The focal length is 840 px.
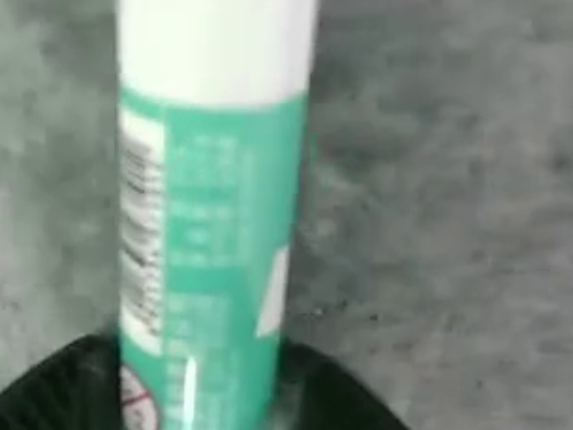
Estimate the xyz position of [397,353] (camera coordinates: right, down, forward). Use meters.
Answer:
(0.016, 0.020, 0.123)

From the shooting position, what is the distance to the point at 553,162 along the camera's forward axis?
109 millimetres

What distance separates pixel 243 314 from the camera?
0.103 metres

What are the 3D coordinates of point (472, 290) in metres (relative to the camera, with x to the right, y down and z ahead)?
(0.025, 0.010, 0.118)

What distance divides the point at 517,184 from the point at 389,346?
0.030 m

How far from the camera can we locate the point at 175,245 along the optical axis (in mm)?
97

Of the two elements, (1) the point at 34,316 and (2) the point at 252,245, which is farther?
(1) the point at 34,316

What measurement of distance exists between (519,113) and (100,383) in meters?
0.066

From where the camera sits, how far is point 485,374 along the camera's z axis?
0.125 m

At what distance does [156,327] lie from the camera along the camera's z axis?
10.4 centimetres

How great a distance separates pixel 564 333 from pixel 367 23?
0.175ft

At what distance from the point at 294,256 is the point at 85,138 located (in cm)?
3.2

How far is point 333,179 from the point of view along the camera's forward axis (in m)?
0.110

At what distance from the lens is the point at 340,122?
10.6 cm

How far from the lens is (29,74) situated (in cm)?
10.2
